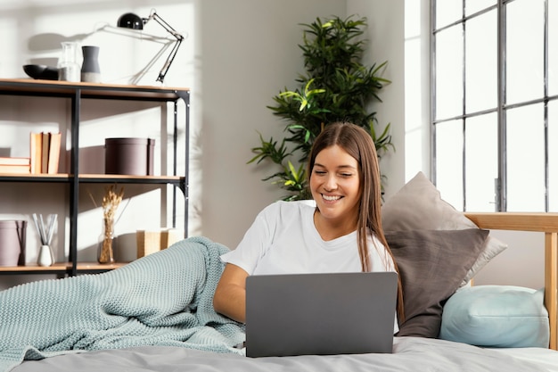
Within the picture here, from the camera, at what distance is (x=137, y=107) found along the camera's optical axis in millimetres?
4352

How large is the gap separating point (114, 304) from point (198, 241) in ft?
1.52

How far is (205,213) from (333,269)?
2523 mm

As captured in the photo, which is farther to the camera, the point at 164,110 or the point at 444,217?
the point at 164,110

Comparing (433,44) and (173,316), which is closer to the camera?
(173,316)

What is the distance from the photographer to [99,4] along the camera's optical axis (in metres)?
4.30

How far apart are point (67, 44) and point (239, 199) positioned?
4.66ft

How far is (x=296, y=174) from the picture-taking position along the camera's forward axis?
434 centimetres

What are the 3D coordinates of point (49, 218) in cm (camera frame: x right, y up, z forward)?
(-137, -19, 414)

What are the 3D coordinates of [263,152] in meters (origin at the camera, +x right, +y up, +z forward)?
(-0.10, 0.22, 4.44)

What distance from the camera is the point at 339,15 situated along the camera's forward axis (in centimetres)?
476

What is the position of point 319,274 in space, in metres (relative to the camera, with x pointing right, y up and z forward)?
(0.08, -0.18, 1.39)

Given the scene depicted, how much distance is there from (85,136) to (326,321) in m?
3.17

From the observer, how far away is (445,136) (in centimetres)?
387

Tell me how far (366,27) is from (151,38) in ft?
4.52

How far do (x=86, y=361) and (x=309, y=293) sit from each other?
1.58ft

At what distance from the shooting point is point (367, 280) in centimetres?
141

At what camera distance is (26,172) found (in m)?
3.88

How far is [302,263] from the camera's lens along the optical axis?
2.04 m

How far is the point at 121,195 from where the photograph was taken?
4.16 m

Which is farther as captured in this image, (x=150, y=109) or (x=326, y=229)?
(x=150, y=109)
